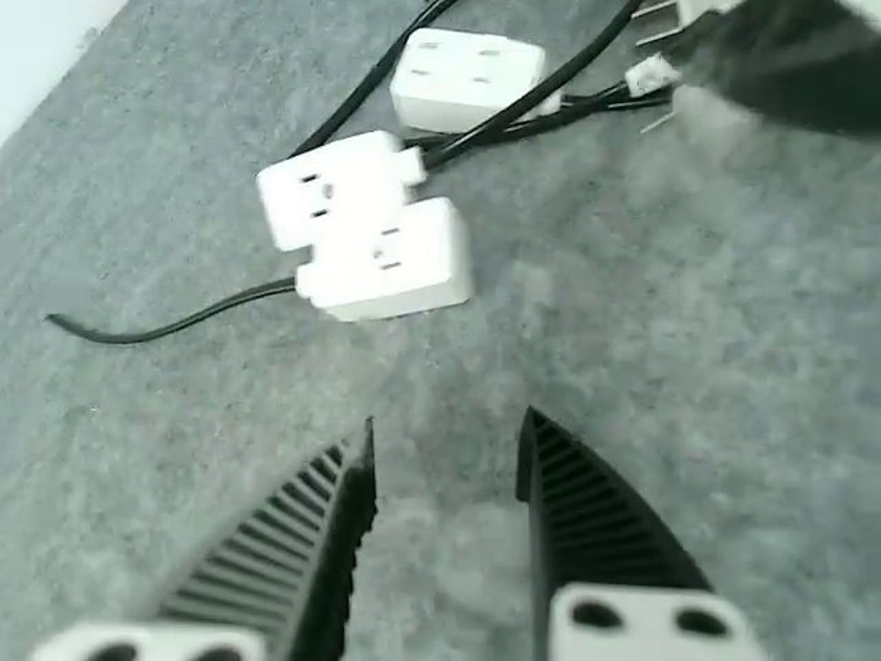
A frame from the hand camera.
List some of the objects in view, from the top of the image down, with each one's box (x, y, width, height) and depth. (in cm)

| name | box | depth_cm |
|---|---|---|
| black power cable | [289, 0, 171, 158] | 25.6 |
| white power plug | [390, 28, 155, 104] | 21.3 |
| white power plug | [625, 54, 55, 44] | 20.0 |
| white power plug | [257, 131, 168, 121] | 20.6 |
| white power plug | [297, 198, 177, 124] | 19.0 |
| black power cable | [45, 278, 251, 68] | 22.9 |

